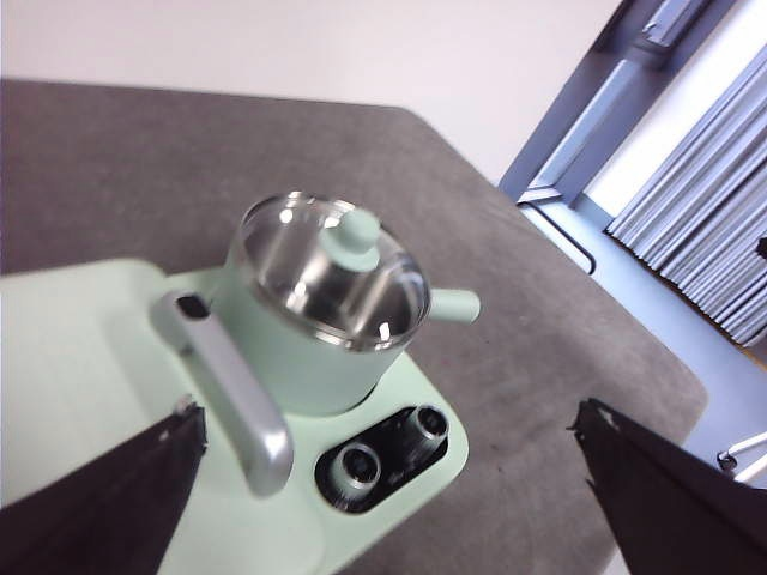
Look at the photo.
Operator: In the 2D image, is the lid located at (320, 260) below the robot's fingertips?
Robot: no
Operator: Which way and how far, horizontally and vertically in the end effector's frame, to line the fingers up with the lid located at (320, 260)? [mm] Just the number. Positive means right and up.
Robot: -53, -48
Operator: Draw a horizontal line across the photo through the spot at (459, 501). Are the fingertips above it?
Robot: yes
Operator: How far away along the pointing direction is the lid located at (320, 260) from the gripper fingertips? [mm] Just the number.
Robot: 270
